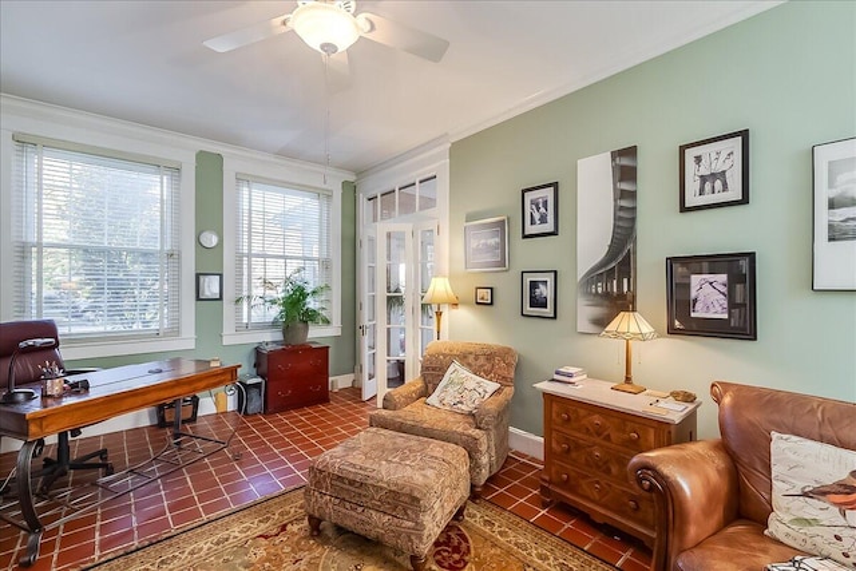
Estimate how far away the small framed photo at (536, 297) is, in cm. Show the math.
Edge pixels: (538, 270), (538, 317)
Real size ~ 38.0 cm
Apparent size = 317 - 270 = 47 px
Focal length ~ 380 px
Distance from the camera = focal length * real size / apparent size = 380 * 38.0 / 47 = 307.2 cm
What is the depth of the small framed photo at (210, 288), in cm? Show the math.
Edge pixels: (209, 273), (209, 301)
Real size ~ 30.1 cm
Apparent size = 301 - 273 = 28 px
Distance from the camera = focal length * real size / apparent size = 380 * 30.1 / 28 = 408.5 cm
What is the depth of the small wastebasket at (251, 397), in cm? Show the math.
Edge pixels: (251, 375), (251, 415)
Real size ~ 42.6 cm
Apparent size = 415 - 375 = 40 px
Distance from the camera = focal length * real size / apparent size = 380 * 42.6 / 40 = 404.7 cm
